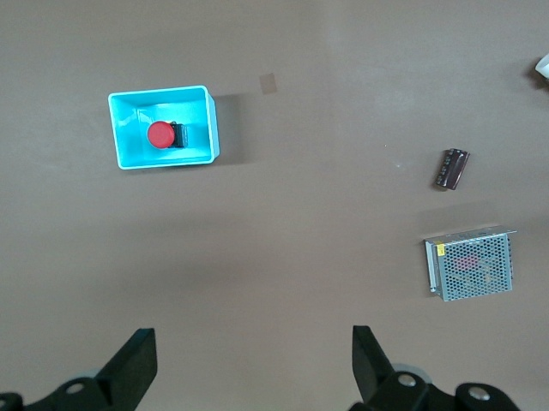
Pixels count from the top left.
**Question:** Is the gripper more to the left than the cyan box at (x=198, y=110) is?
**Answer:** no

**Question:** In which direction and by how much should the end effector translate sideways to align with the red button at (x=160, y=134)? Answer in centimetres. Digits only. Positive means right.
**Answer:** -15.3

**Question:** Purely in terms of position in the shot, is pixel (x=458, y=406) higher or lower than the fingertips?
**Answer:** lower

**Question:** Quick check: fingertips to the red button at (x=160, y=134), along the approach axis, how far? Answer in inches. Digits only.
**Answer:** 12.3

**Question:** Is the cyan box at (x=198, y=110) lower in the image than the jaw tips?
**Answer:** no

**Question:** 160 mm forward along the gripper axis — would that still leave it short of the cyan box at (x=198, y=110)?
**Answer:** yes

